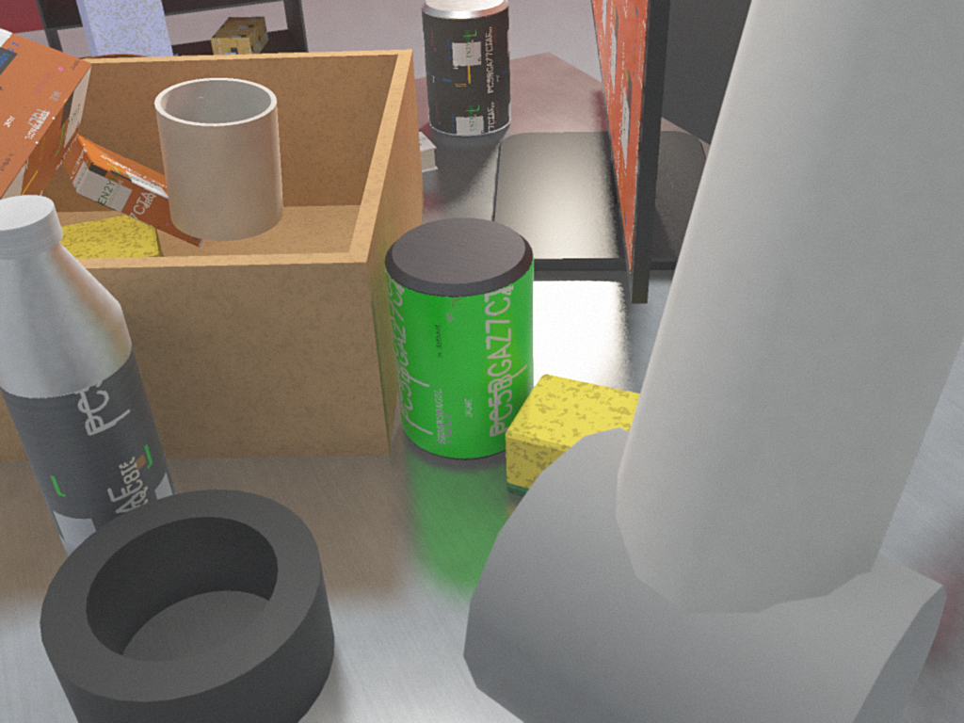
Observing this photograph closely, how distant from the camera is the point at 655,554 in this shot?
22.7 centimetres

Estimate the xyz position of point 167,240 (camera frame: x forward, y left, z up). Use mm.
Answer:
(731, 233, 90)

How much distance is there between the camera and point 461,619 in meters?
0.44

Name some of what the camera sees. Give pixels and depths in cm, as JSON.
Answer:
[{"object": "mug", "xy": [221, 158], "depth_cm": 58.9}]

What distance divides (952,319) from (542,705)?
131 millimetres

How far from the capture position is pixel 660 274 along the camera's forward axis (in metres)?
0.67

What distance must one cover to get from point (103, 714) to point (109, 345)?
0.484 ft

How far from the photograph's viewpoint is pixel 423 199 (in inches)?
30.20

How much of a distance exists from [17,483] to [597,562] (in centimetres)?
39.8

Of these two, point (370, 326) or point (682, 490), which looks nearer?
point (682, 490)

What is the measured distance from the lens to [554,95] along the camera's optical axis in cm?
94.7

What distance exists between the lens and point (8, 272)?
15.45 inches

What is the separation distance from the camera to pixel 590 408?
495 millimetres

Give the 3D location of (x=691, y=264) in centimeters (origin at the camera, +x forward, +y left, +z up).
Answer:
(21.8, -4.6, 2.2)

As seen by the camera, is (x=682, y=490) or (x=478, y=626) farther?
(x=478, y=626)

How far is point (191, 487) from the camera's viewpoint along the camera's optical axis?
517 mm

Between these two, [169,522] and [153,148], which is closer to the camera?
[169,522]

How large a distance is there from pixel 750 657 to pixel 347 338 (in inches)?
12.23
